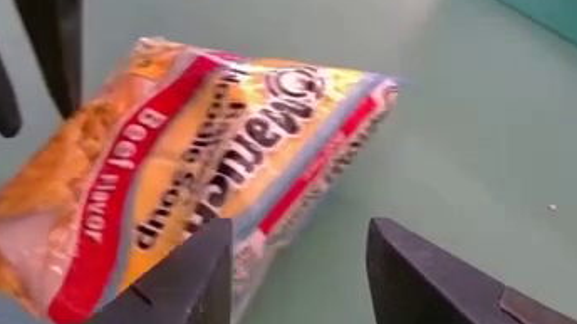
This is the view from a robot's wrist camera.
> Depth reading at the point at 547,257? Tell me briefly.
Maybe 197 millimetres.
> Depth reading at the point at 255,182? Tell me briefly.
Maybe 169 millimetres.
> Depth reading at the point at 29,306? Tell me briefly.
Maybe 163 millimetres.
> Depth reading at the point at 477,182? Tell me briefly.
Maybe 219 millimetres.
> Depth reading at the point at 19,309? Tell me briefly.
Maybe 168 millimetres.
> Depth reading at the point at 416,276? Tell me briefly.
Maybe 82 millimetres.
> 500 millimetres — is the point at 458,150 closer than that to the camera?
yes
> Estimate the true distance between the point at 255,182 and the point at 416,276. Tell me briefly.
It's about 92 millimetres.
